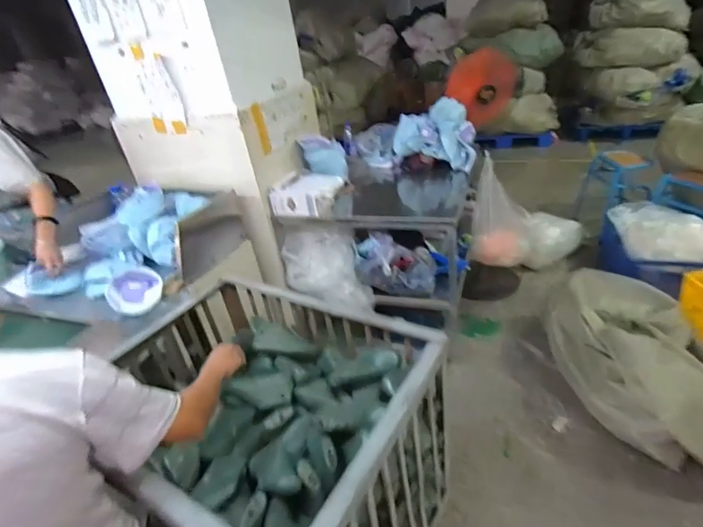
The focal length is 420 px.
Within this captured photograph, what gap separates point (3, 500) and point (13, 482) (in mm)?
28

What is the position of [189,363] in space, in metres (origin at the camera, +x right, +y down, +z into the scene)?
(-0.541, 0.336, 1.440)

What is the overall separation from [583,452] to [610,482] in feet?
0.45

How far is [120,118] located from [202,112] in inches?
16.57

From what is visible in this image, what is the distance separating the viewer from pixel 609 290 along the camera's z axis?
169.6 cm

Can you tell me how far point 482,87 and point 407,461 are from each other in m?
2.11

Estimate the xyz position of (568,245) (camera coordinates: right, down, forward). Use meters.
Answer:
(1.377, -0.112, 2.547)

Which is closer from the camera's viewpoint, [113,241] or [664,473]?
[664,473]

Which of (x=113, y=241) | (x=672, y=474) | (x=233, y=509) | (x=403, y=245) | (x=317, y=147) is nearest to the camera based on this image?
(x=233, y=509)

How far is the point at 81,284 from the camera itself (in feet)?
5.24

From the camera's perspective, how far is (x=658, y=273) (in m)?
1.94

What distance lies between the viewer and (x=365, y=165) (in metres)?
2.25

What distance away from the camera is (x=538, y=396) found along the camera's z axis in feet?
5.78

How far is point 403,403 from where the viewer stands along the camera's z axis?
846 millimetres

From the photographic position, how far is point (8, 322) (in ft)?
4.83

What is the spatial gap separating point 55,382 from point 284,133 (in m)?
1.48

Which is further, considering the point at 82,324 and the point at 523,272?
the point at 523,272

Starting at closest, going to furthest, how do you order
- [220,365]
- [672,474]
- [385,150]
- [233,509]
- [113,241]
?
[233,509] < [220,365] < [672,474] < [113,241] < [385,150]

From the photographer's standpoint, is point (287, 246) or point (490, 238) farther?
point (490, 238)

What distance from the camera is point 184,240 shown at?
5.136 feet

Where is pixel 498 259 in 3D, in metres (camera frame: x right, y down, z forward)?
(0.824, -0.022, 2.277)

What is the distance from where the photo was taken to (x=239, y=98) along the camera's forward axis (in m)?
1.70

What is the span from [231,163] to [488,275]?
1.57 metres
